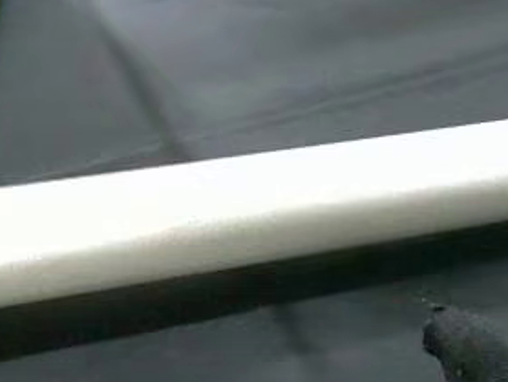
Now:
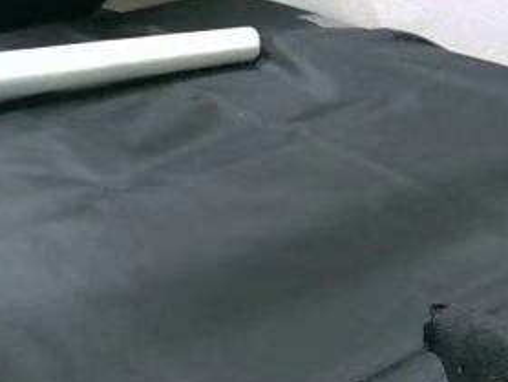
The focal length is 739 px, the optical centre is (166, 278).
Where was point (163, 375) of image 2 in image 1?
[258, 75]
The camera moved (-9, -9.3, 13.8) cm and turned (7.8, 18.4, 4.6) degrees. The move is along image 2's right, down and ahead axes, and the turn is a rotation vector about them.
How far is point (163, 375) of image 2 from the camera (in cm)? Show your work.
Same point in image 1: (258, 75)
Lens distortion: small
With the camera's turn undone = (258, 75) rotated by (-7.8, -18.4, -4.6) degrees = (6, 181)
Shift in y = 181 - 375 = -194 px
Pixels from centre = 181 - 278 = -97 px
Depth = (focal length · move down - pixels from centre · move ahead) / shift = (739 · (-9.3) - (-97) · 13.8) / (-194) = (-6872.7 - (-1338.6)) / (-194) = -5534.1 / (-194) = 28.5 cm
